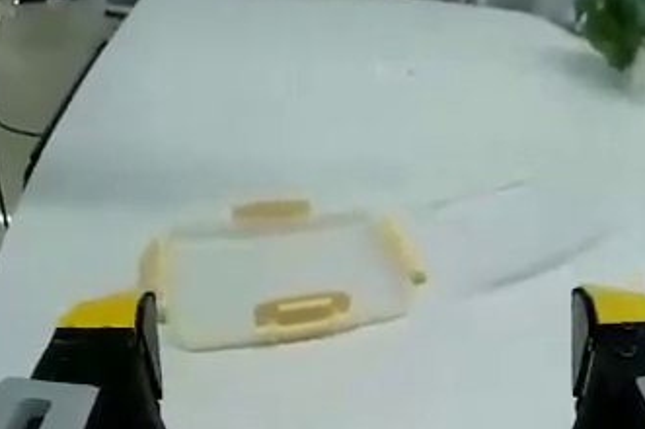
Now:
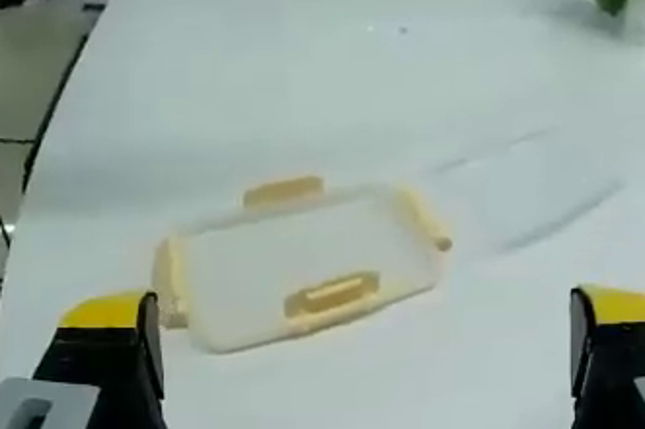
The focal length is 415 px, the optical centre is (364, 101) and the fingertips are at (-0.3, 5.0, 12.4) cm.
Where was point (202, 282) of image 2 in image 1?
[184, 285]
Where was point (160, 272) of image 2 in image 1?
[147, 270]
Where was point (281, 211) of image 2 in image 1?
[267, 230]
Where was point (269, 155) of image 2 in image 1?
[263, 175]
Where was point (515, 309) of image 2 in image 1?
[484, 344]
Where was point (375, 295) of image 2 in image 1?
[343, 316]
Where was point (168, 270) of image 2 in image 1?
[154, 269]
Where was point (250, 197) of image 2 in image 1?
[239, 213]
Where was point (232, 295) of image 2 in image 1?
[211, 300]
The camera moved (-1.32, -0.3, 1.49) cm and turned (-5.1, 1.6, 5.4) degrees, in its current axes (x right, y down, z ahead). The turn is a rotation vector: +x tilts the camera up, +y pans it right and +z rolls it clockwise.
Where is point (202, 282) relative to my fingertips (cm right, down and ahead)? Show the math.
Same point in image 1: (184, 285)
Lens distortion: too large to triangulate
Depth ≈ 24.0 cm
Right of the camera ≈ -10.7 cm
Down from the camera ≈ 12.0 cm
Offset = (right, down, depth) - fingertips = (-10.7, 12.0, 24.0) - (-0.3, 5.0, 12.4) = (-10.4, 7.0, 11.6) cm
Between the fingers? no
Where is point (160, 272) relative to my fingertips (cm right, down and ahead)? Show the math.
Same point in image 1: (147, 270)
Lens distortion: too large to triangulate
Depth ≈ 23.6 cm
Right of the camera ≈ -13.6 cm
Down from the camera ≈ 11.4 cm
Offset = (right, down, depth) - fingertips = (-13.6, 11.4, 23.6) - (-0.3, 5.0, 12.4) = (-13.3, 6.4, 11.2) cm
Between the fingers? no
